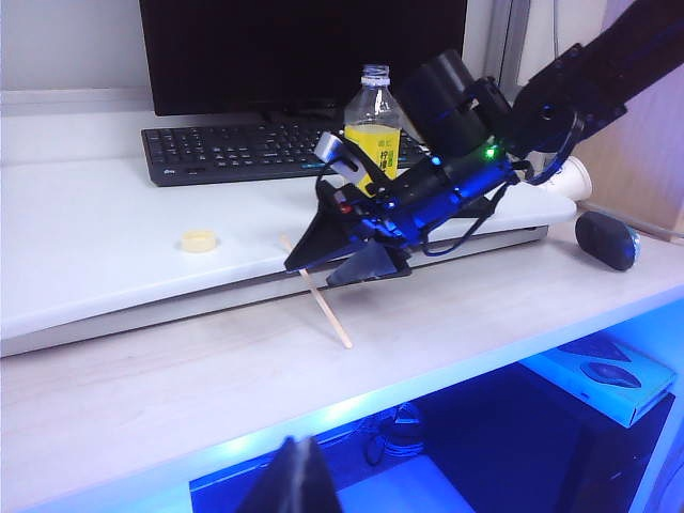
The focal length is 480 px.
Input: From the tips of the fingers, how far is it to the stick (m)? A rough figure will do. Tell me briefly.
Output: 0.39 m away.
